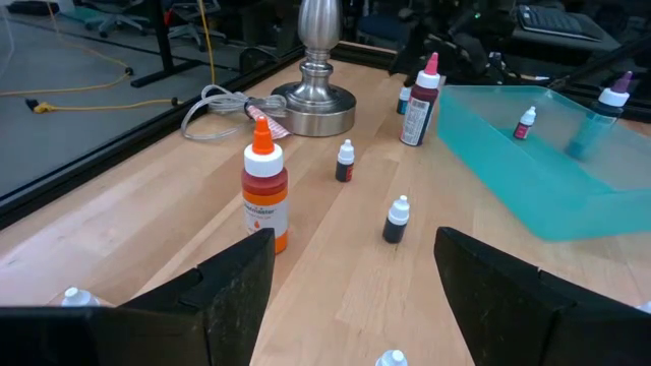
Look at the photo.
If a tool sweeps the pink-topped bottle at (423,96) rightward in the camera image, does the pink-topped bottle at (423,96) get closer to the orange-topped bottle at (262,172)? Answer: no
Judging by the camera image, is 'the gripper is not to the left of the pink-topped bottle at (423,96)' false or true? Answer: false
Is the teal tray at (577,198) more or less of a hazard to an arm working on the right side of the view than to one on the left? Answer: more
